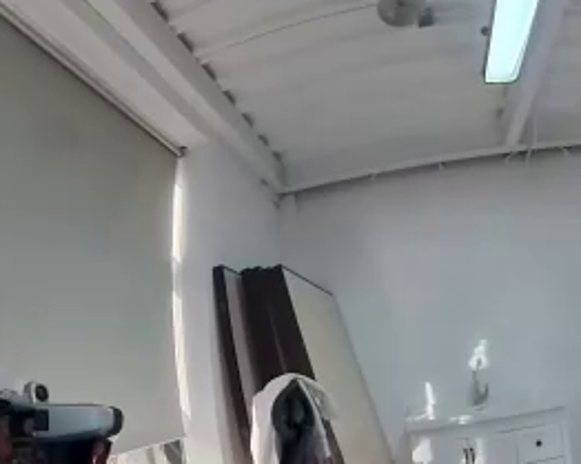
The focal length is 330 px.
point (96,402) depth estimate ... 4.2 ft.
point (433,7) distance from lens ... 5.4 ft.
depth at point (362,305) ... 8.4 ft.
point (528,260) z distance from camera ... 7.0 ft.
